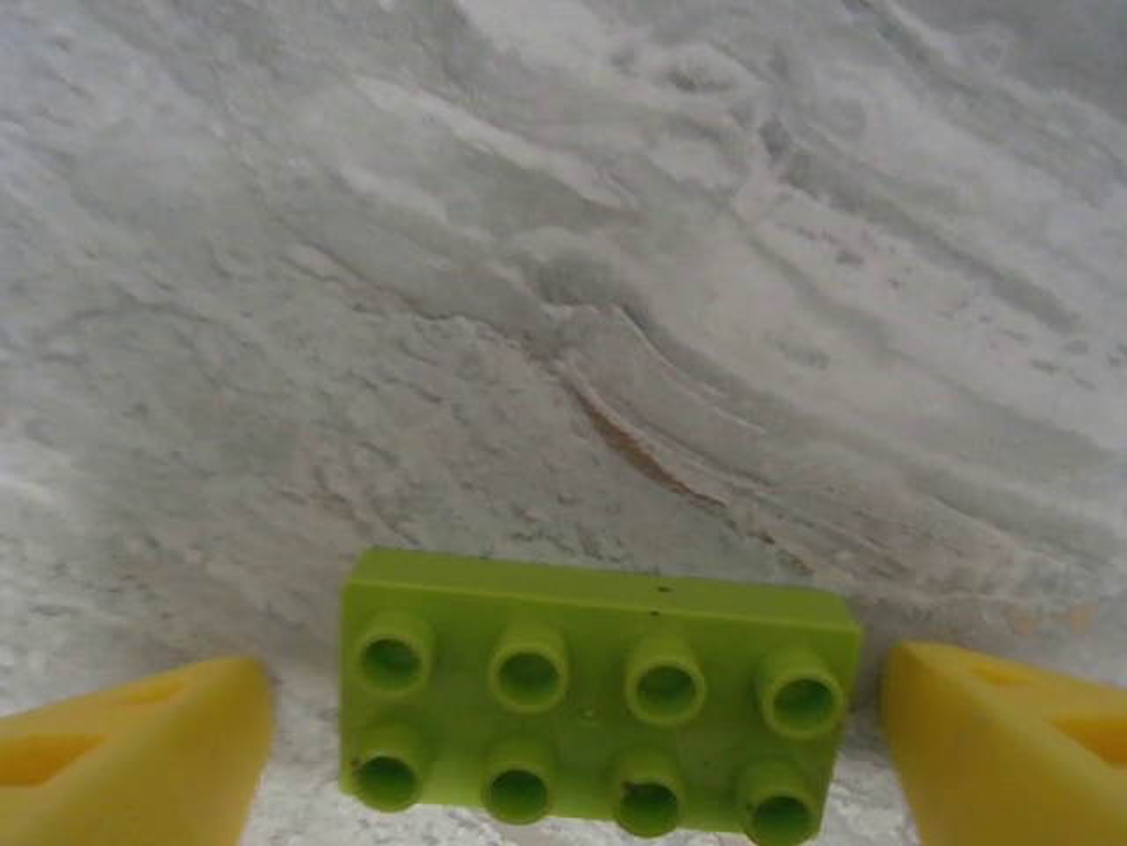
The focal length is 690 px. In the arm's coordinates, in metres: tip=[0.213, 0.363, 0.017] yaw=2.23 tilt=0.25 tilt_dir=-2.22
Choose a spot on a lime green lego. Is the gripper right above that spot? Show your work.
Lime green lego: at (599, 697)
Spot straight below the gripper: (573, 684)
Offset right in the image ≈ 0.003 m
Offset up in the image ≈ 0.004 m
Image right, in the arm's axes = (cos(yaw), sin(yaw)) = (cos(2.23), sin(2.23)) = (-0.612, 0.790)
Image up, in the arm's axes = (-sin(yaw), cos(yaw)) = (-0.790, -0.612)
Move = offset right × image right + offset up × image up = 0.003 × (-0.612, 0.790) + 0.004 × (-0.790, -0.612) = (-0.005, 0.000) m
Target = tip + move = (0.213, 0.363) + (-0.005, 0.000) = (0.208, 0.363) m
Distance to move = √((-0.005)² + 0.000²) = 0.005 m
Lined up (within 0.02 m)? 0.005 < 0.02, so yes
